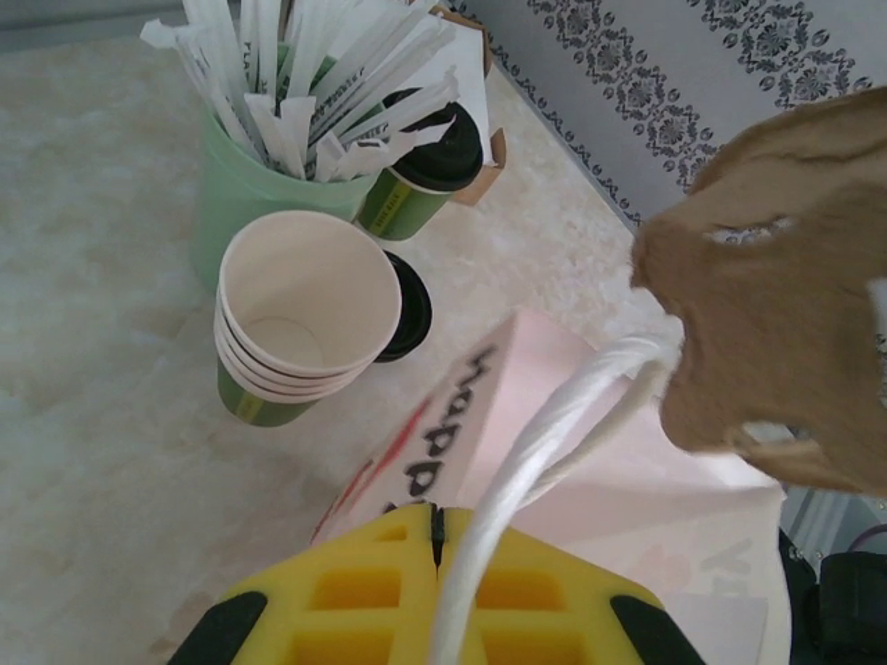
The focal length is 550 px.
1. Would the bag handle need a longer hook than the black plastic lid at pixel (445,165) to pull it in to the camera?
No.
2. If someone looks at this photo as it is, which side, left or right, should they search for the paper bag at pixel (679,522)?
Right.
